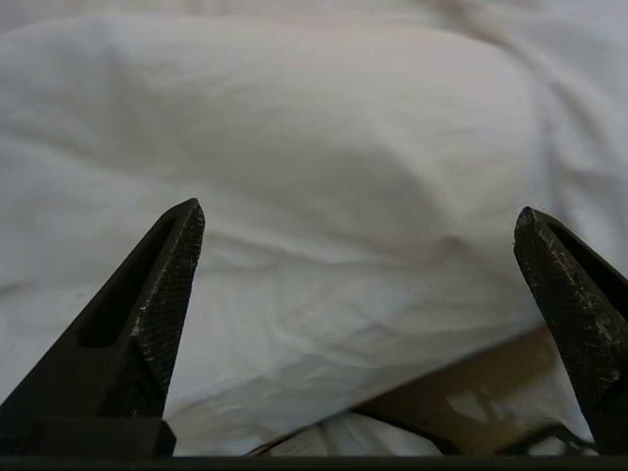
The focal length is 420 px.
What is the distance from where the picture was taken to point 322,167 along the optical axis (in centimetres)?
34.4

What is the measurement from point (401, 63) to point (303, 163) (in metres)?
0.111

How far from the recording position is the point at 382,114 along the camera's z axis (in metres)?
0.320

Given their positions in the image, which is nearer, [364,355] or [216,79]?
[216,79]

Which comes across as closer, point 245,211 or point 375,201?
point 375,201

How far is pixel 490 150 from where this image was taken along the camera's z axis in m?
0.300

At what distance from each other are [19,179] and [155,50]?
11.80 inches

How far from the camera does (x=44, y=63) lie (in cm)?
45.2

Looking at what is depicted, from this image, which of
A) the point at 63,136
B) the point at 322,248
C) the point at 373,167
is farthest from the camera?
the point at 63,136

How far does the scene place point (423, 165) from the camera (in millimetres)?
312

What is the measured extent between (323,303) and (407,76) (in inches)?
9.54

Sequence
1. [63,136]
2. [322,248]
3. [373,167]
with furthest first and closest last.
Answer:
[63,136] → [322,248] → [373,167]

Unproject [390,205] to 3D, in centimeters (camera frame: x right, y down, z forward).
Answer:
(6.2, -2.4, 34.2)

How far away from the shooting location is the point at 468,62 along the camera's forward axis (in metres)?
0.325

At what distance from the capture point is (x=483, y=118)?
30.3cm

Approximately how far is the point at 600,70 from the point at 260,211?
29.7 cm

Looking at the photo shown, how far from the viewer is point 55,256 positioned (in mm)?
568

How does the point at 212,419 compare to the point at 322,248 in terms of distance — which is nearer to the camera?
the point at 322,248

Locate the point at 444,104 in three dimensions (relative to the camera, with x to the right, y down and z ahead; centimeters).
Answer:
(9.7, -9.7, 31.2)

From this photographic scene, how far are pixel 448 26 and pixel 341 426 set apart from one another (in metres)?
0.559

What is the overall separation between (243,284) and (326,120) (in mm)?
237

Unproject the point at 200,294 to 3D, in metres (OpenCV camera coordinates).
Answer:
(-0.134, 0.070, 0.507)

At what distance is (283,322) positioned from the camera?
0.468 m
